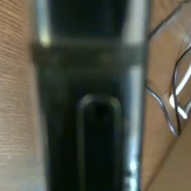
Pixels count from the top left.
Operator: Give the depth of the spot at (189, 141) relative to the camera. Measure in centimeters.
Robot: 93.0
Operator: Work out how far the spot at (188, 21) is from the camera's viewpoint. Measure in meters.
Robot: 0.493
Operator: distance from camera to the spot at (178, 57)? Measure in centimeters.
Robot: 54.2
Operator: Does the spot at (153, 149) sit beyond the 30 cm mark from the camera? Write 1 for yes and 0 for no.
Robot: 1
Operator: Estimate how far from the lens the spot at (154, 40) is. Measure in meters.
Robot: 0.419
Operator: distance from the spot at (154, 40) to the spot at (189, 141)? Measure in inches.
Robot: 22.3
